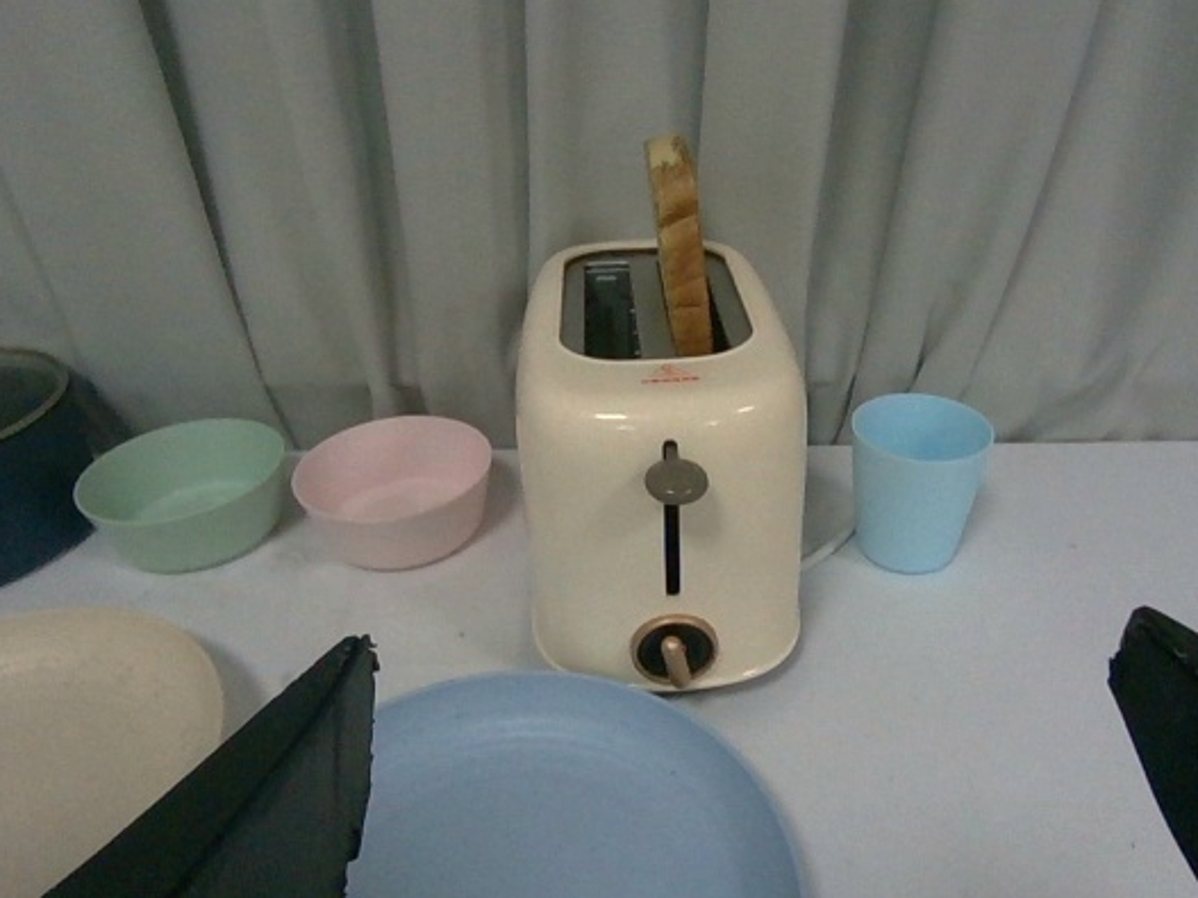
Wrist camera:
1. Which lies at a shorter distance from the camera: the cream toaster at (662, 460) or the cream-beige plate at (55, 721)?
cream toaster
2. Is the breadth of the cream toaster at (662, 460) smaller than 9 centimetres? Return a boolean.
false
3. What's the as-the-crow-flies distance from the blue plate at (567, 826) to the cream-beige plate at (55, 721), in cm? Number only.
25.5
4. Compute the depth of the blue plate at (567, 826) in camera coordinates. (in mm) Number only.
369
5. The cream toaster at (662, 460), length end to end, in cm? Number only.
19.4
